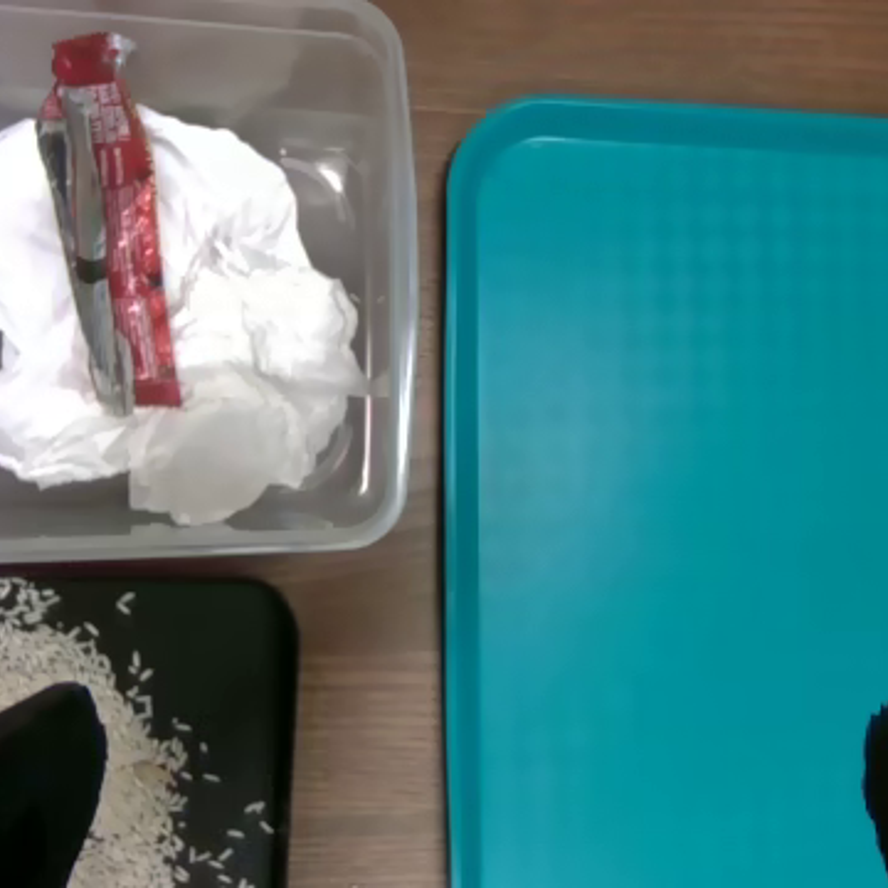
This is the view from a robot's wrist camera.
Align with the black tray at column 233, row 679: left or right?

Left

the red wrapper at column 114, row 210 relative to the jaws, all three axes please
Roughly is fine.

13 cm left / 2 cm up / 21 cm forward

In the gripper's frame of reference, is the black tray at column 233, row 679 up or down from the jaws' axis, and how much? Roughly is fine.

17 cm down

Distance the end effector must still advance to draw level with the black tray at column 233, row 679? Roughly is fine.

20 cm

